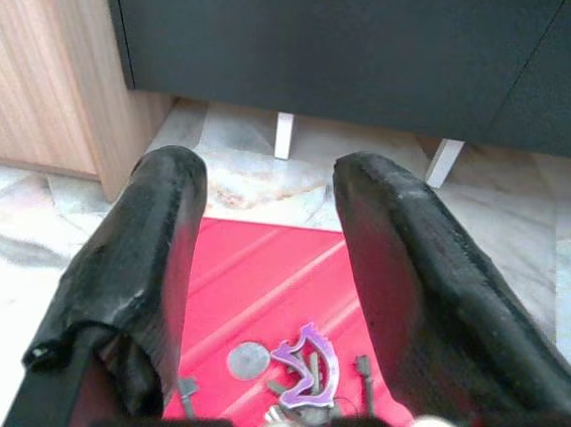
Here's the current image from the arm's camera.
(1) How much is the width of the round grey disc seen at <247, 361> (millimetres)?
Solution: 30 mm.
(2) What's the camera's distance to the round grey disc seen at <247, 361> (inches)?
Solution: 11.7 in.
